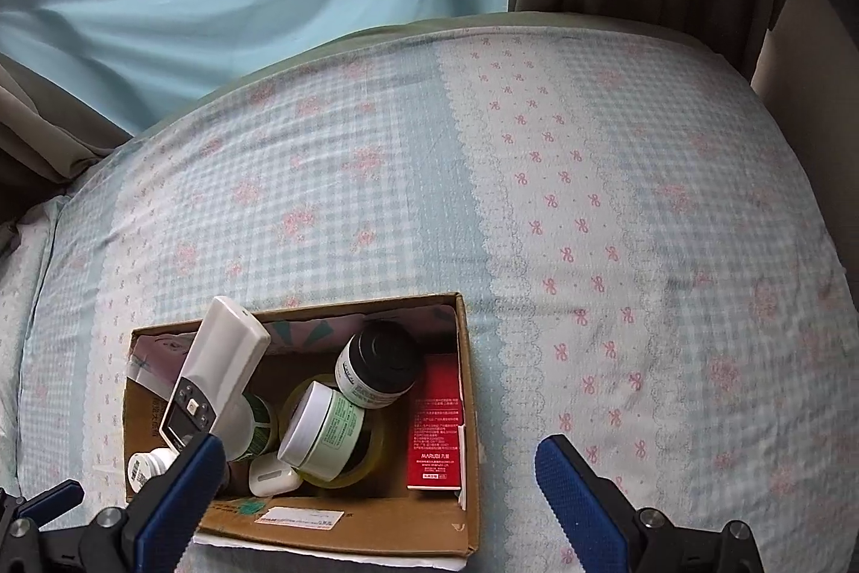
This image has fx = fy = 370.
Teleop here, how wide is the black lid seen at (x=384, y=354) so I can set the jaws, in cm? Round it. Just about 5 centimetres.
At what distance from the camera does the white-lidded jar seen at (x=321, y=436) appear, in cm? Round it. Around 25 centimetres.
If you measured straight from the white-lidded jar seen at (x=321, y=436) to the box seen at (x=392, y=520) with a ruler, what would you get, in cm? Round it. It's about 8 centimetres.
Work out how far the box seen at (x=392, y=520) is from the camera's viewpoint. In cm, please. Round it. It's roughly 24 centimetres from the lens.
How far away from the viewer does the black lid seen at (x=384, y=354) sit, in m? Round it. 0.25 metres, roughly.
